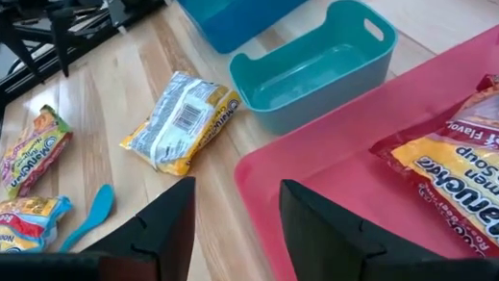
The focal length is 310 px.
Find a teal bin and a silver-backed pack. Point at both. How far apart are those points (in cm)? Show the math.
Teal bin: at (315, 60), depth ≈ 37.5 cm
Silver-backed pack: at (181, 121), depth ≈ 36.4 cm
Offset across the image ≈ 17.7 cm
Depth offset = 37.5 - 36.4 = 1.1 cm
Distance = sqrt(offset across the image^2 + depth offset^2) = sqrt(17.7^2 + 1.1^2) = 17.7 cm
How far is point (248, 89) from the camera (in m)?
0.376
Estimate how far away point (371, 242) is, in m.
0.063
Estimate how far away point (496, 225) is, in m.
0.193
